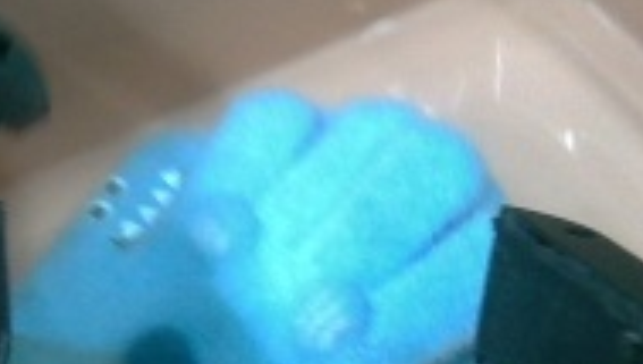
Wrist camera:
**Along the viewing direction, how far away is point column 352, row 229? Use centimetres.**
Estimated at 14.2 centimetres.

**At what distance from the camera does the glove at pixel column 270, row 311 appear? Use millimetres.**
That's 135 millimetres.

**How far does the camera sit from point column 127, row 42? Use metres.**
I'd say 0.223 metres.

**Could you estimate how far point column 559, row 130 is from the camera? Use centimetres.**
It's roughly 23.9 centimetres from the lens.

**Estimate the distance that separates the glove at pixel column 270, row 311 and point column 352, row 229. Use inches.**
About 0.9 inches, straight-line.

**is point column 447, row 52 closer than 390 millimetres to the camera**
Yes

